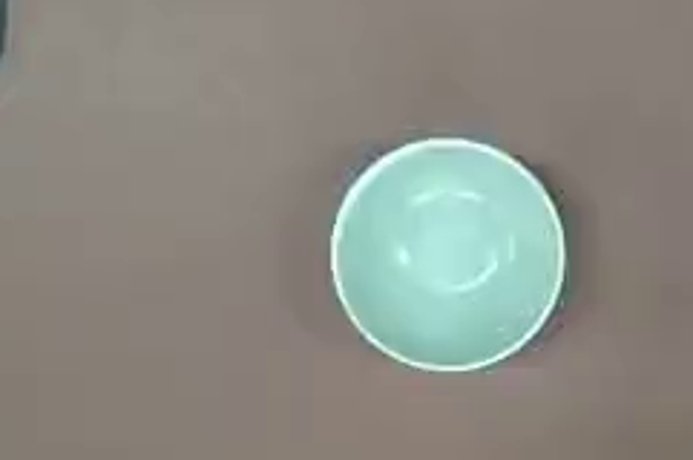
Query: How much distance separates the camera from the small pale green bowl at pixel (450, 245)? Round it.
Result: 0.62 m
Query: Tell me if the small pale green bowl at pixel (450, 245) would slide into a 0.24 m opening without touching the sides. Yes or no?
Result: Yes
